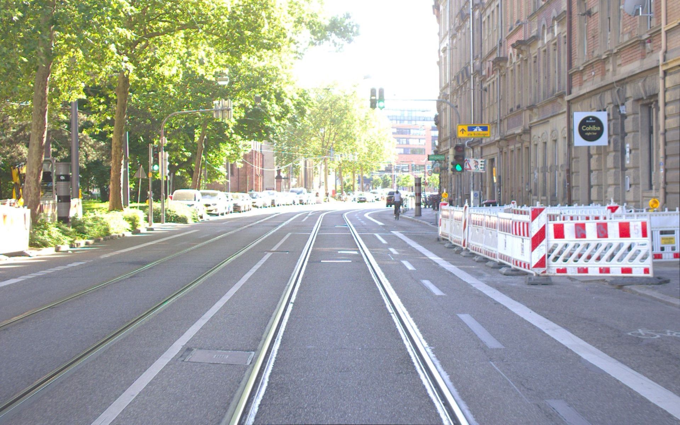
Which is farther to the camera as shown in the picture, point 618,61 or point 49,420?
point 618,61

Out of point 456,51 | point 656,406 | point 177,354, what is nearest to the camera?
point 656,406

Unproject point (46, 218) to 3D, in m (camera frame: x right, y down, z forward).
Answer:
(-7.55, 0.26, 31.48)

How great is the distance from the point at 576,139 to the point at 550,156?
183 inches

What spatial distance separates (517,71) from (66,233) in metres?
26.1

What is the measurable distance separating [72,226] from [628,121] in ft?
49.8

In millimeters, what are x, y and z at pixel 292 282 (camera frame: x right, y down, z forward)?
(-732, 1183, 19520)

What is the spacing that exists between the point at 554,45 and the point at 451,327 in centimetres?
3118

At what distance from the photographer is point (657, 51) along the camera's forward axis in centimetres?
2924

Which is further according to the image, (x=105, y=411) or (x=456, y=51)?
(x=456, y=51)

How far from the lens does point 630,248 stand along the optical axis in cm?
2208

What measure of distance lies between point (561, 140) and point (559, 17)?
14.1 ft

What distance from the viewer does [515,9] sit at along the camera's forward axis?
52949 millimetres

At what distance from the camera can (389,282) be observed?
19.7 meters

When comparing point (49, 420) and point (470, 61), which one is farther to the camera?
point (470, 61)

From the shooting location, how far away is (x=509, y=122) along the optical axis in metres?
53.4

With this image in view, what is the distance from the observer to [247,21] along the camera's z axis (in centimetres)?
3923

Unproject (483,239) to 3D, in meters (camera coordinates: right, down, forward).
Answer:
(3.44, 0.74, 28.52)

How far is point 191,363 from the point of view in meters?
10.4

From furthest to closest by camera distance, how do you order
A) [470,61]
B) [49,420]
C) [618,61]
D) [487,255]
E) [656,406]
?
[470,61]
[618,61]
[487,255]
[656,406]
[49,420]

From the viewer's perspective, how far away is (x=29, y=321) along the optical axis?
45.4 ft

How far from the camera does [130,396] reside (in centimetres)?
869

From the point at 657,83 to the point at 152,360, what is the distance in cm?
2060
